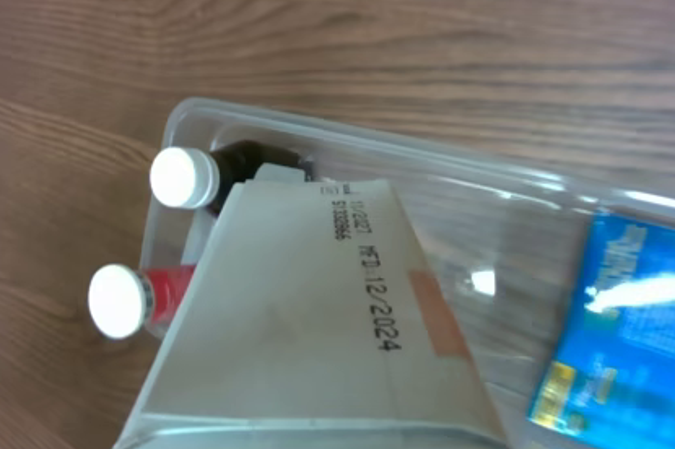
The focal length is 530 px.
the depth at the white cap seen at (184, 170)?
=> Maybe 26.0 centimeters.
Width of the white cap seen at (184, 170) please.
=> About 3.5 centimeters across.
